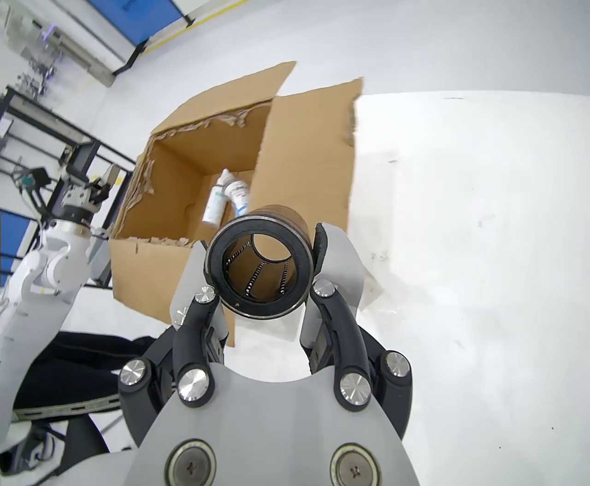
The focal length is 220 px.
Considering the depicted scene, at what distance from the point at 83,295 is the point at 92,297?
188 mm

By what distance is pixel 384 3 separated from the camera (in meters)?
1.361

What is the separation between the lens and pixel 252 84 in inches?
14.39

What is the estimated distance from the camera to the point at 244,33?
2.064m

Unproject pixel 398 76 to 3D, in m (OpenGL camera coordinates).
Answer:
(0.650, 0.907, -1.165)

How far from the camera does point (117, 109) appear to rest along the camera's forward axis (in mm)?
3017

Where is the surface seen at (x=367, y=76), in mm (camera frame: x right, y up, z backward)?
(506, 966, -1262)

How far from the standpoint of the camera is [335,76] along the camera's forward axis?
54.11 inches

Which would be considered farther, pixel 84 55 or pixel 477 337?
pixel 84 55

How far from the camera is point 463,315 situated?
10.65 inches

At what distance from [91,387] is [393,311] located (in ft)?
3.390

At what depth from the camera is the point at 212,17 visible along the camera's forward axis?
2.557 m

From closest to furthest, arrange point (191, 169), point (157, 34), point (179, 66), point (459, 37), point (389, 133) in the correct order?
point (389, 133) < point (191, 169) < point (459, 37) < point (179, 66) < point (157, 34)

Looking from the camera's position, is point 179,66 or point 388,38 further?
point 179,66

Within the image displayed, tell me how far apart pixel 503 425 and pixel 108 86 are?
18.549ft

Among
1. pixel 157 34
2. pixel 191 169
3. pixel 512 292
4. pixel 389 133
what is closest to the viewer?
pixel 512 292

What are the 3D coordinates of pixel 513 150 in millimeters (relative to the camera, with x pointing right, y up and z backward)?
(342, 129, -293)

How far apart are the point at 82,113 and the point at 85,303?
3520 millimetres

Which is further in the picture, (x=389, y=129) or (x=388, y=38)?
(x=388, y=38)

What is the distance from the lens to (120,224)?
16.33 inches

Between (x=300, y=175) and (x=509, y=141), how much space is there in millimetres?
333

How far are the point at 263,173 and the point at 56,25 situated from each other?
5.441 m

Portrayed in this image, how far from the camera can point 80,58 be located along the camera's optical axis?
3.332 m
